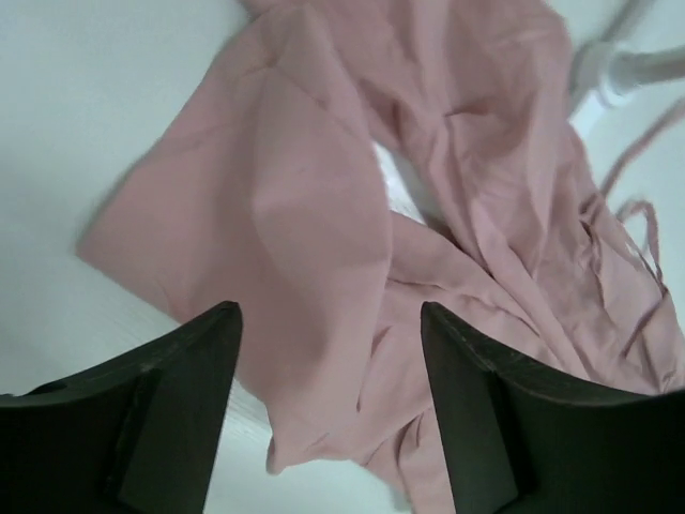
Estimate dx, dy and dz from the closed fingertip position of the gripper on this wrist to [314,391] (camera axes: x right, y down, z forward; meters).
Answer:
(-0.012, 0.057, 0.090)

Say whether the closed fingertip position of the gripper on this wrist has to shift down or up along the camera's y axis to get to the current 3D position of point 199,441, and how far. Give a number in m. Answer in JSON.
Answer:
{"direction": "down", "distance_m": 0.030}

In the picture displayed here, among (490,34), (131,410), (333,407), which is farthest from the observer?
(490,34)

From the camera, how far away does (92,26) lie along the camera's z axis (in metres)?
0.244

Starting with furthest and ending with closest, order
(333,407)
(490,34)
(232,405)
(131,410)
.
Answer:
(232,405) → (490,34) → (333,407) → (131,410)

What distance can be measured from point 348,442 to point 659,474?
13.41 inches

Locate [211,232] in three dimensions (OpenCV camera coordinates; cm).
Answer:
(-9.3, -2.1, 28.9)

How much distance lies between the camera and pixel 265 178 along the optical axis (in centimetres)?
26.4

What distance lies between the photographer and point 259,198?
0.264m

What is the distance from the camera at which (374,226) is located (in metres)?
0.270

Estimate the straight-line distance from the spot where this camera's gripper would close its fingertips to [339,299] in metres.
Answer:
0.106

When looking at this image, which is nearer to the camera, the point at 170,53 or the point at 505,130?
the point at 170,53

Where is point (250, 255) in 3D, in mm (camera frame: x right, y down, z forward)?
(-63, -5, 281)

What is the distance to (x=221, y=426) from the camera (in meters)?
0.126

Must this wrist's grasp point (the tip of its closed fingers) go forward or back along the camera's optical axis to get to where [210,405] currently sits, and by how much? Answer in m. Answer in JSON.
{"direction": "back", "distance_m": 0.035}

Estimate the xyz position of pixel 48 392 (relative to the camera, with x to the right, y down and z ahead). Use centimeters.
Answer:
(-5.1, 2.2, 7.2)

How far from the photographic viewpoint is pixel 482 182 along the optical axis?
308 millimetres

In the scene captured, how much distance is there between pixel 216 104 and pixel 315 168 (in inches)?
3.14

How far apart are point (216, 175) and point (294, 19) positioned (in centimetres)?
11.2

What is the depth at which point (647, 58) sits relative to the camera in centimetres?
33.5

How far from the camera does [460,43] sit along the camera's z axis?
0.278 metres

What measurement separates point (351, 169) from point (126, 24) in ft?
0.528

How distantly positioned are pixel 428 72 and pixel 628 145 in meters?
0.268

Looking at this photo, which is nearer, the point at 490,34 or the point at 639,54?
the point at 490,34

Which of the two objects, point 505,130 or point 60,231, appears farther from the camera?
point 505,130

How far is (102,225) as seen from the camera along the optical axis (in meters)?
0.266

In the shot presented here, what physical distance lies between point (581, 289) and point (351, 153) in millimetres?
244
